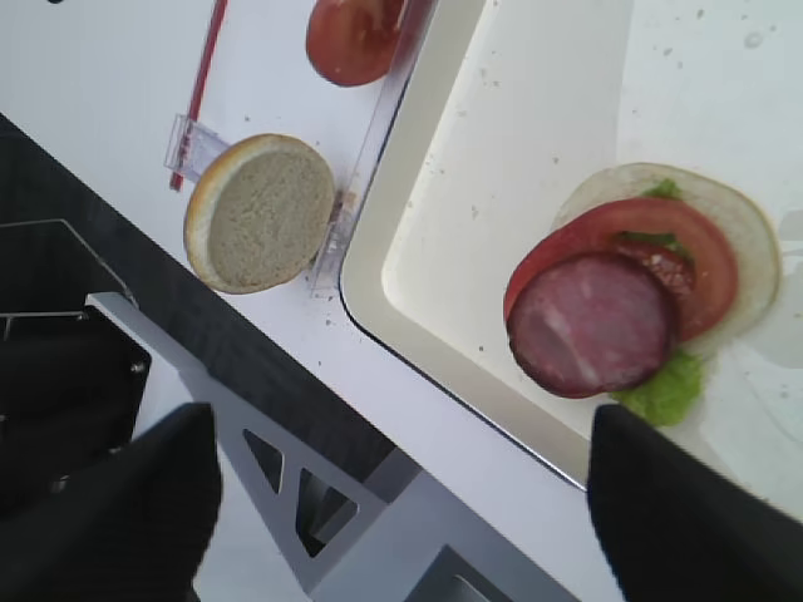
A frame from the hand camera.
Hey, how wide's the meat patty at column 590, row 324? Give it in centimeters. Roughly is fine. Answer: 6 cm
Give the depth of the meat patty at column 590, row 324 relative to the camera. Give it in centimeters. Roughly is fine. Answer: 23 cm
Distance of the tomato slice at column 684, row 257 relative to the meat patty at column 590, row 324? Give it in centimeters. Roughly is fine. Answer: 4 cm
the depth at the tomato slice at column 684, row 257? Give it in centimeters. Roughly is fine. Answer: 22 cm
